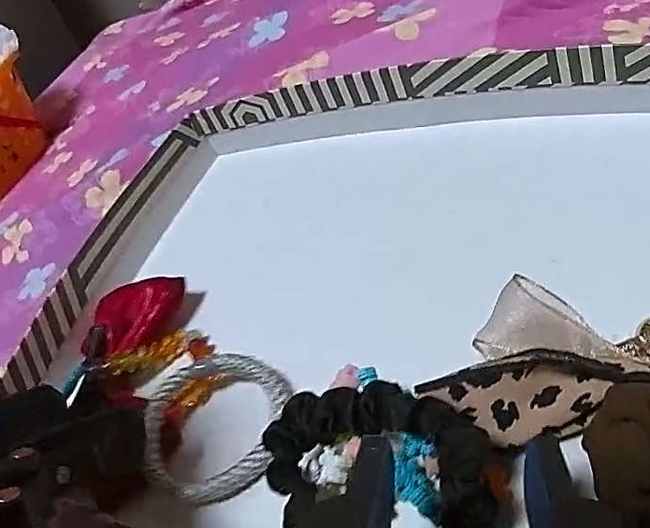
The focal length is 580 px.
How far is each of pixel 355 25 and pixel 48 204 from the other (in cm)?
30.8

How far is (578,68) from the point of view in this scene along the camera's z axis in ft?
0.74

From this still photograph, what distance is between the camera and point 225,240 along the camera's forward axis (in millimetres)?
289

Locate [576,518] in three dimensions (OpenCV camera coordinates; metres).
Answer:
(0.039, 0.040, 0.079)

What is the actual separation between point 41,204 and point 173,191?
236mm

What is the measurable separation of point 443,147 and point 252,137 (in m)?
0.12

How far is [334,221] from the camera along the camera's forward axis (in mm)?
260

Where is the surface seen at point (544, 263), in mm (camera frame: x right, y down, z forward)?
(77, -1, 193)

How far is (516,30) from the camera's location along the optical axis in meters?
0.32

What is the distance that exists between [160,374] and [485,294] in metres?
0.14

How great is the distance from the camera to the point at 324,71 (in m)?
0.36

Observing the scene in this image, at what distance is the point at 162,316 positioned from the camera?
0.820 ft

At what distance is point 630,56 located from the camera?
0.686 feet

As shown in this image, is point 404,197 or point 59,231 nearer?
point 404,197

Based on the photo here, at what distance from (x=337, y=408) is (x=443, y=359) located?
47 mm

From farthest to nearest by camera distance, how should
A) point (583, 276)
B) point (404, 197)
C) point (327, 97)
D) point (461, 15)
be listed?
point (461, 15)
point (327, 97)
point (404, 197)
point (583, 276)

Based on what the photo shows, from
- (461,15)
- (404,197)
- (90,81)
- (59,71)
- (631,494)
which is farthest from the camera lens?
(59,71)

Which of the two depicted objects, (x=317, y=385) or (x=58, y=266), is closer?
(x=317, y=385)

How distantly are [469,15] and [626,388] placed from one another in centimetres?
30.3

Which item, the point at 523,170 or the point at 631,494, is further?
the point at 523,170

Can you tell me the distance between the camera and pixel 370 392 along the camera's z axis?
5.98 inches

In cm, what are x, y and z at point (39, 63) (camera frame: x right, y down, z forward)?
(-74.0, -50.5, 127.2)

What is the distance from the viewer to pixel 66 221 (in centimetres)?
41.0
